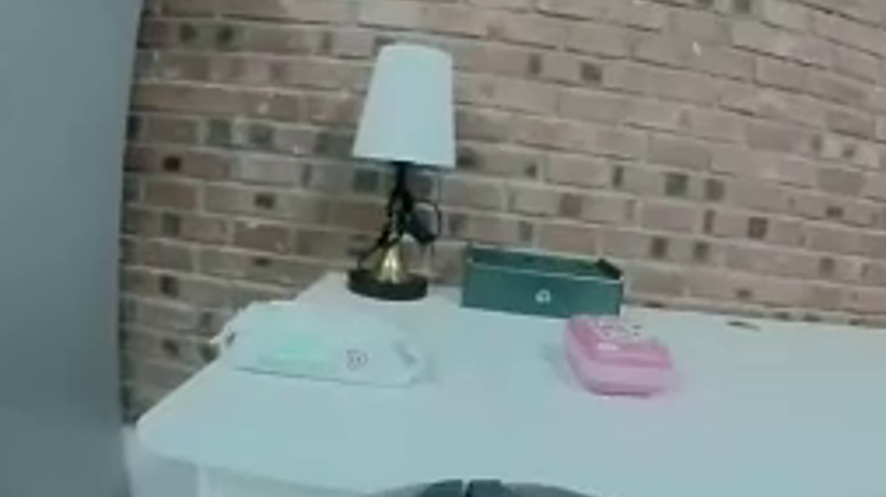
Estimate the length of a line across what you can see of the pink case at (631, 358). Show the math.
Physical size ~ 11.1 cm
Endpoints: (569, 358), (674, 358)
Size in the image = 674 - 569 = 105 px
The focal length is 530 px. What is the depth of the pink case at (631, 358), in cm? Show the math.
Distance from the camera = focal length * physical size / size in the image = 530 * 11.1 / 105 = 56.0 cm
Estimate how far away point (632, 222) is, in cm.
96.0
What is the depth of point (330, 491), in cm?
40.4
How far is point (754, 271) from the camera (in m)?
0.976
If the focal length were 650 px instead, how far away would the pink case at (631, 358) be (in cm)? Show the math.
Distance from the camera = focal length * physical size / size in the image = 650 * 11.1 / 105 = 68.7 cm
